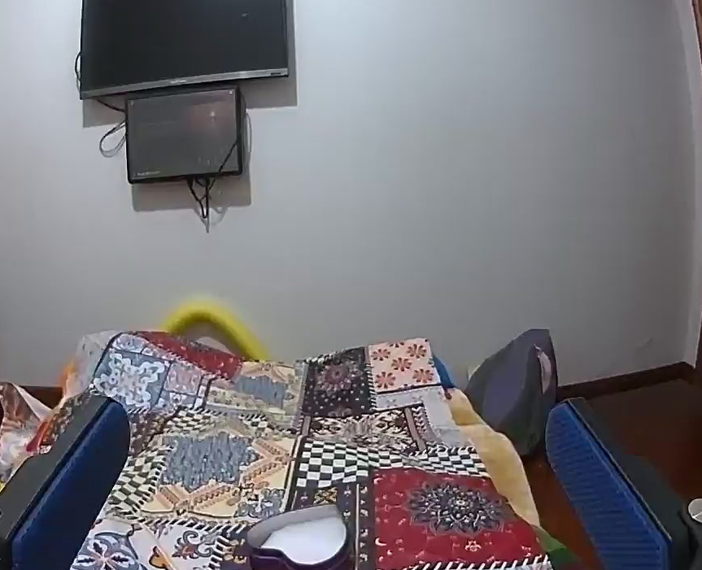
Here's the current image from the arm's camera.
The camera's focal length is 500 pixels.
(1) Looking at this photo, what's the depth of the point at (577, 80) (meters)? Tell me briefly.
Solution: The camera depth at the point at (577, 80) is 1.67 metres.
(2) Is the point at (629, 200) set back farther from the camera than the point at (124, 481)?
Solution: Yes
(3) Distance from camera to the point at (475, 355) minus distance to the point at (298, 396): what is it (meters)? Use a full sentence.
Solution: Along the optical axis, the point at (475, 355) is offset behind the point at (298, 396) by 0.85 metres.
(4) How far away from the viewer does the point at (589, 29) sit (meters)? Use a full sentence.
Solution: From where the picture was taken, the point at (589, 29) is about 1.64 metres away.
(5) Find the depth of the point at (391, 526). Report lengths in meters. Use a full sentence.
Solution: The distance from the camera to the point at (391, 526) is 0.47 metres.
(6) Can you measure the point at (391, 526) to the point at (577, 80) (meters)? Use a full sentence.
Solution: A string stretched from the point at (391, 526) to the point at (577, 80) would measure 1.79 metres.
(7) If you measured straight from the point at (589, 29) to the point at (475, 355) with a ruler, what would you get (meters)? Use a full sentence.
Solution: A string stretched from the point at (589, 29) to the point at (475, 355) would measure 1.37 metres.
